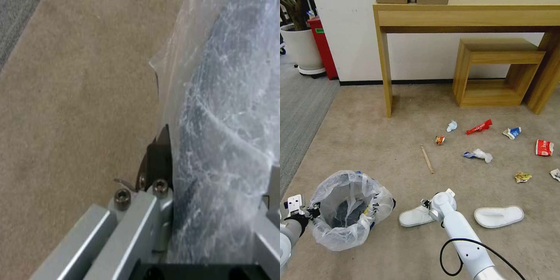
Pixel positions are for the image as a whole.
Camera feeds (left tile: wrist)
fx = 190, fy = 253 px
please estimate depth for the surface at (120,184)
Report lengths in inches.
About 15.6 inches
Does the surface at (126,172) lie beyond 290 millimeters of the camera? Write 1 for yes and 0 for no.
1
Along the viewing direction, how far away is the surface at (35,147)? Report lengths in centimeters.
About 41.4 centimeters
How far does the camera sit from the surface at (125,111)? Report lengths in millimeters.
About 447 millimeters
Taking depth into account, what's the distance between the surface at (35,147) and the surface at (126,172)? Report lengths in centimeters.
About 19.3 centimeters
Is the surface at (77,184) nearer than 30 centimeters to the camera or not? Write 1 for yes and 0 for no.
0
